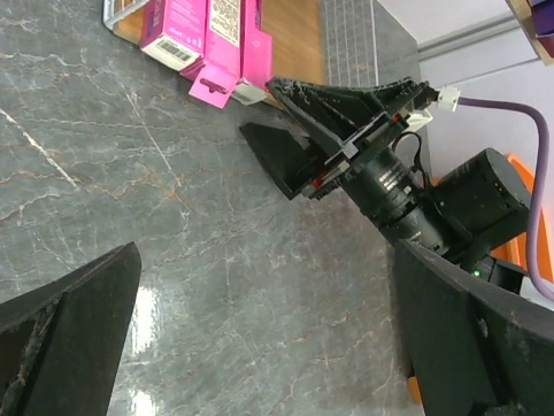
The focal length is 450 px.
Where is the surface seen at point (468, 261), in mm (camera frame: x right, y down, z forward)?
(162, 45, 383)

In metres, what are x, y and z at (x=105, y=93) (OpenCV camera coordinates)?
(-0.126, -0.084, 0.325)

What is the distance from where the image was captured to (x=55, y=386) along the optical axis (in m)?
0.092

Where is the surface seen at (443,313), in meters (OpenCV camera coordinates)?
(0.040, 0.025, 0.108)

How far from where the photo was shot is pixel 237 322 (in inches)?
15.77

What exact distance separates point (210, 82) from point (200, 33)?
0.122ft

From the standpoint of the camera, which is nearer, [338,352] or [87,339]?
[87,339]

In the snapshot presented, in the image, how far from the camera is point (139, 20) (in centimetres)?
33.8

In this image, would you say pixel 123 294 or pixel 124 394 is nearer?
pixel 123 294

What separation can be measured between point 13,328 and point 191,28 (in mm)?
302

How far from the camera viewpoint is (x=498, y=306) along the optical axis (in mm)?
91

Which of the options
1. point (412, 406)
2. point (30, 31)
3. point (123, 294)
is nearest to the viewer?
point (123, 294)

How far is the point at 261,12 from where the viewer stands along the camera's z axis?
472mm

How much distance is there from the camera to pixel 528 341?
0.074 meters

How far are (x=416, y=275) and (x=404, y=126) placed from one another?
10.58 inches

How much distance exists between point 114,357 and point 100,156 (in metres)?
0.220

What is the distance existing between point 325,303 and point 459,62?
25.09 inches

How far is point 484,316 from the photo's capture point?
0.088 meters

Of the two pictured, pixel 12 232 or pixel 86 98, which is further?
pixel 86 98

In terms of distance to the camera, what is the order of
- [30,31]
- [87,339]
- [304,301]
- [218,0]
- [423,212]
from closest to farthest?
[87,339], [30,31], [218,0], [423,212], [304,301]

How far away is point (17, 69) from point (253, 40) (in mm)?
196

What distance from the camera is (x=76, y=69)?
0.310 m

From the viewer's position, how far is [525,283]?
0.386m
